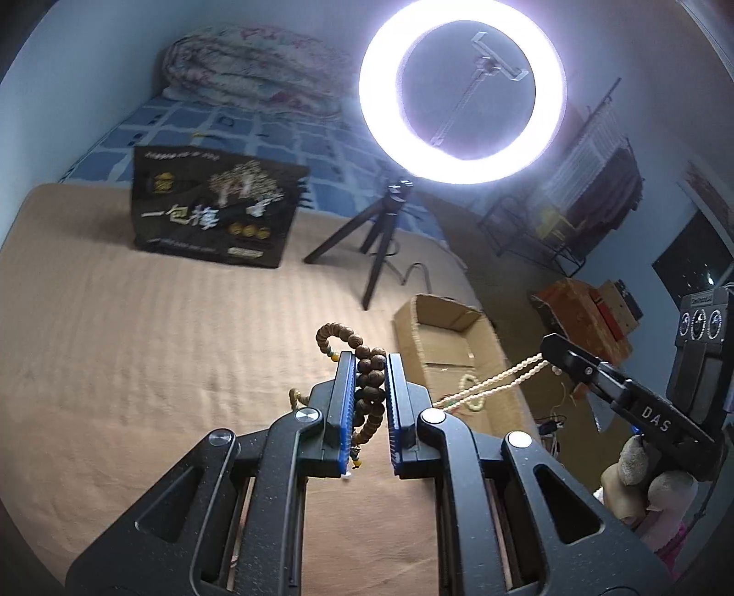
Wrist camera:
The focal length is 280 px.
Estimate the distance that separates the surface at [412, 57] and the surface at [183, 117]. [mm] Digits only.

755

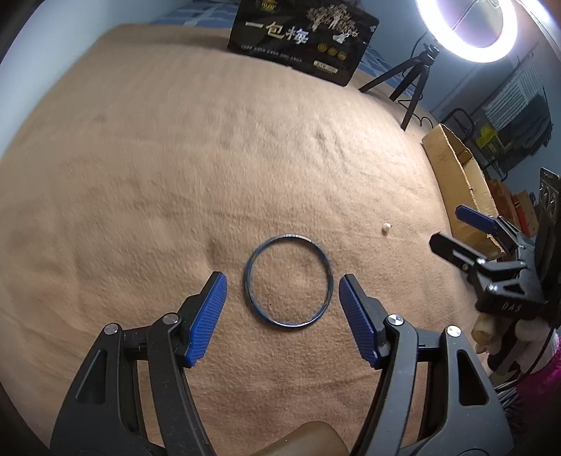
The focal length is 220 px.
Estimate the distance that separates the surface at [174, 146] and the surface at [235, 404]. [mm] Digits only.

211

